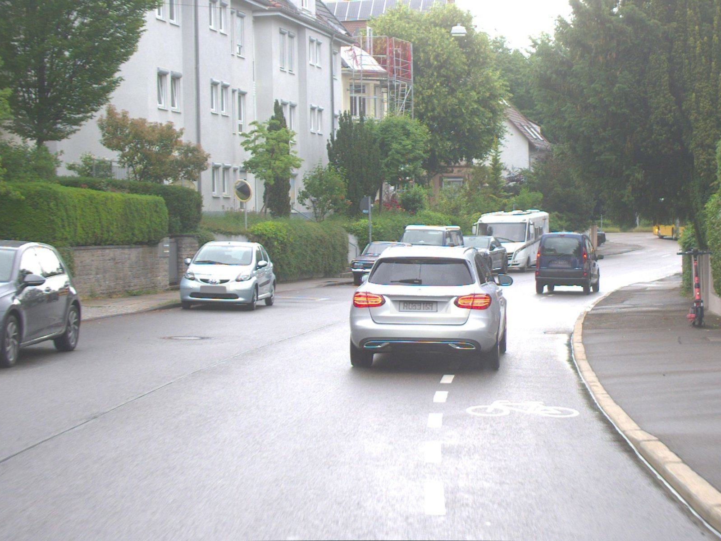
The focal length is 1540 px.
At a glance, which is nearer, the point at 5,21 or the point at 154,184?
the point at 5,21

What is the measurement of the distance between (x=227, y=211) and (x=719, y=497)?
4005 centimetres

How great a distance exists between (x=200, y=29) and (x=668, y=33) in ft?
80.7

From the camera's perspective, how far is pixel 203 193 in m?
41.8

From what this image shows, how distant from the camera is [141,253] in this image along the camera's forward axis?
3674 centimetres

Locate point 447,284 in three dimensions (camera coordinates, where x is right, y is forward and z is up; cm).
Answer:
(96, 1709, -16)

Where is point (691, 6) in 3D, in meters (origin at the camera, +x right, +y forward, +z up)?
(6.28, 29.30, 4.97)

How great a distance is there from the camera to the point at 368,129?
206 feet

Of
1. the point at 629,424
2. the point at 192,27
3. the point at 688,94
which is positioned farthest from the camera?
the point at 192,27

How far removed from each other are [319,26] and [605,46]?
3349 centimetres

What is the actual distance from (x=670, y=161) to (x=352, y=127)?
1275 inches

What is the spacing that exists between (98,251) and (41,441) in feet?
75.8

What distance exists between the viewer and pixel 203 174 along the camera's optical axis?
4255cm

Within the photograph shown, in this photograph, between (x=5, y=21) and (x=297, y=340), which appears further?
(x=5, y=21)

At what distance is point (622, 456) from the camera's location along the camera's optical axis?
11115mm

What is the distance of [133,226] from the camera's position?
3593cm

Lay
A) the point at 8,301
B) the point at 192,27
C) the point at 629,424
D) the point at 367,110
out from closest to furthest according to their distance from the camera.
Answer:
1. the point at 629,424
2. the point at 8,301
3. the point at 192,27
4. the point at 367,110

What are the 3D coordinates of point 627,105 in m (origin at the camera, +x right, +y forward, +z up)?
(5.12, 29.59, 3.14)

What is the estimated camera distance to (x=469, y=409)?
14.1 m

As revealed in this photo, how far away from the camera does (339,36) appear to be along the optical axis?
66357 mm

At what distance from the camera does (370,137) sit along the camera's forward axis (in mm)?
62795

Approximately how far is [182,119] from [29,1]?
373 inches
